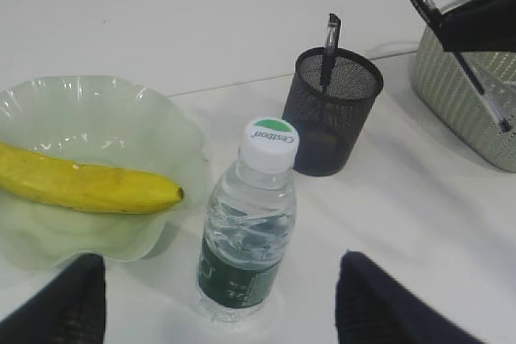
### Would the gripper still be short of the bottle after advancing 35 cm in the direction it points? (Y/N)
N.

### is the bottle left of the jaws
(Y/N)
N.

